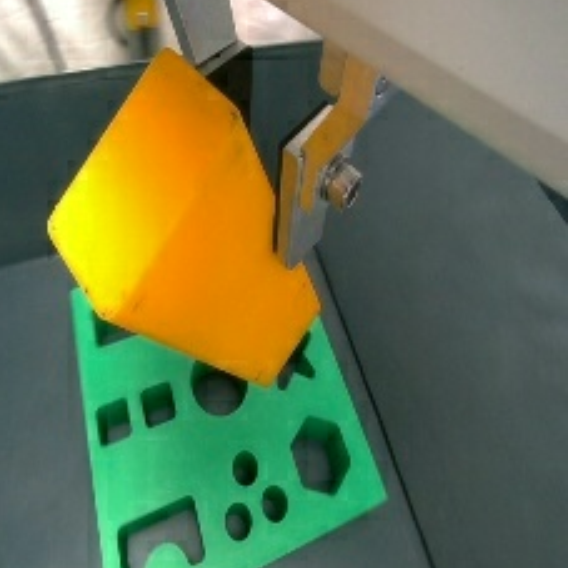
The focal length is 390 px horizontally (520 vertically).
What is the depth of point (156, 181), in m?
0.12
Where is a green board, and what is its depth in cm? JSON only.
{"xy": [203, 476], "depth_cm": 32.3}
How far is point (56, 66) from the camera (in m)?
0.44
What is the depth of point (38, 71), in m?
0.44
